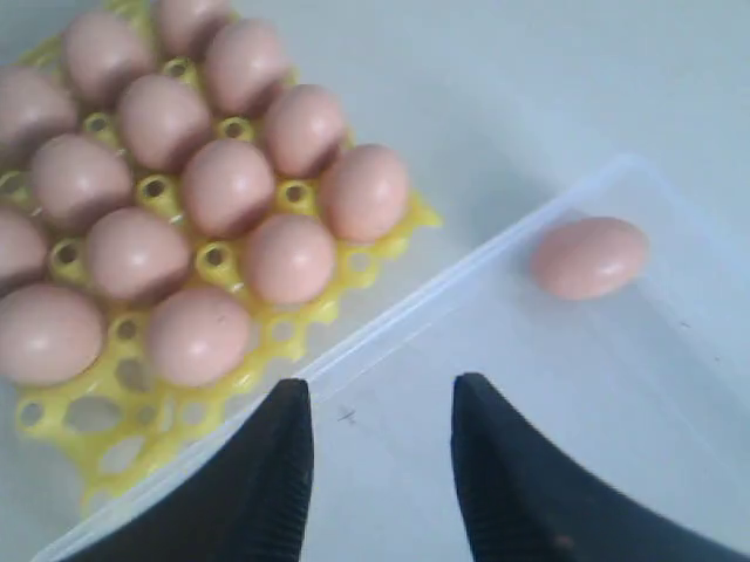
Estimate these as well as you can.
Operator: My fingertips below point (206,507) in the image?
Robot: No
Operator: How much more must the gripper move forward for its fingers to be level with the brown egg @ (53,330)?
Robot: 11.8 cm
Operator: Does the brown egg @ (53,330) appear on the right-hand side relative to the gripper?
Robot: No
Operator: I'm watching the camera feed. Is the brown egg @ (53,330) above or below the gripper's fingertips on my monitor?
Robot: Above
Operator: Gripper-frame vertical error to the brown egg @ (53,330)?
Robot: Down: 4.0 cm
